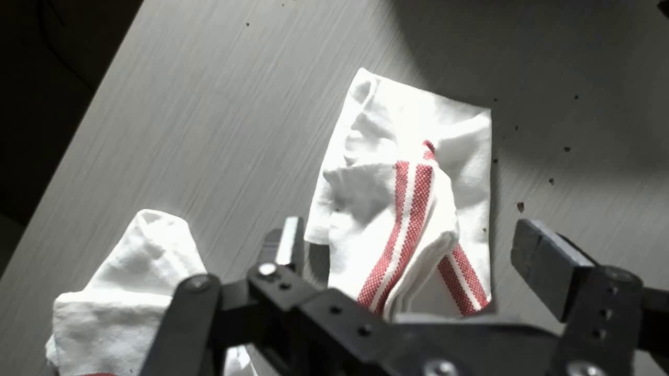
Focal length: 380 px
Which is closer: the spot at pixel (29, 208), the spot at pixel (200, 190)?
the spot at pixel (200, 190)
Kindly provide the distance between the spot at pixel (313, 114) and the spot at pixel (634, 173). Give it in inches.
~10.4 inches
Between the spot at pixel (200, 190) and the spot at pixel (73, 349), what's the distance (inches)?
~6.3 inches
Distance from camera to the spot at pixel (461, 35): does it exceed 5 inches?
yes
Depth estimate for the spot at pixel (362, 175), please. Give it in inches.
~11.2 inches
I need the actual distance from the spot at pixel (29, 208) to the spot at pixel (461, 35), not the on-screen one. Give it in inches.
~56.6 inches
In this picture, how far from the camera is the spot at pixel (73, 349) (inches)?
~12.0 inches
